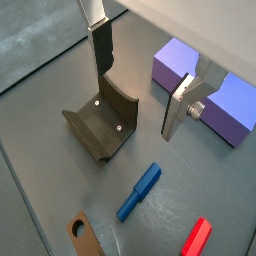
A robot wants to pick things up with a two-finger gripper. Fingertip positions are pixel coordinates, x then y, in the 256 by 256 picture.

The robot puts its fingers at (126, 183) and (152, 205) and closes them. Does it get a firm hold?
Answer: Yes

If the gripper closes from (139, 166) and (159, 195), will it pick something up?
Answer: Yes

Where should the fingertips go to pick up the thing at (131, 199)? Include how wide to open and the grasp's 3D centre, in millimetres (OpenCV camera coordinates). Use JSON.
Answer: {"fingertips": [[130, 181], [147, 205]], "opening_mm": 44, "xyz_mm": [26, 90, 286]}

